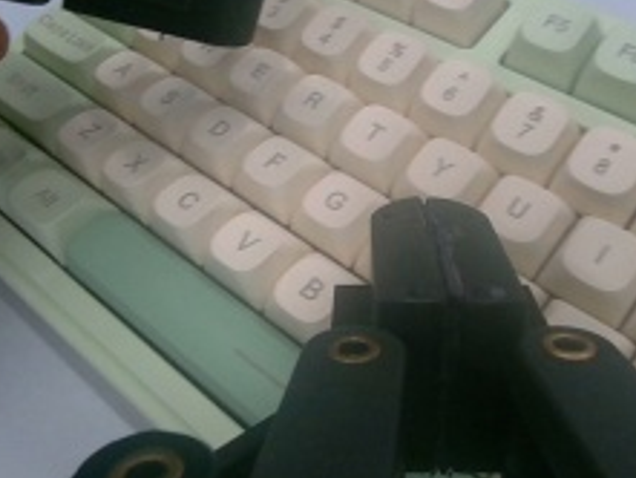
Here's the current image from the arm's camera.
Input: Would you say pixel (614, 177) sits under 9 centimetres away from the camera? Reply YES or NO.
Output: NO
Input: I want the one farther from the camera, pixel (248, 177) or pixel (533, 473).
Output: Pixel (248, 177)
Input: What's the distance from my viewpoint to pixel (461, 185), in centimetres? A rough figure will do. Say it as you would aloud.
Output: Thirteen centimetres
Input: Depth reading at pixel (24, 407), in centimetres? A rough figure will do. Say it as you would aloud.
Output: Sixteen centimetres
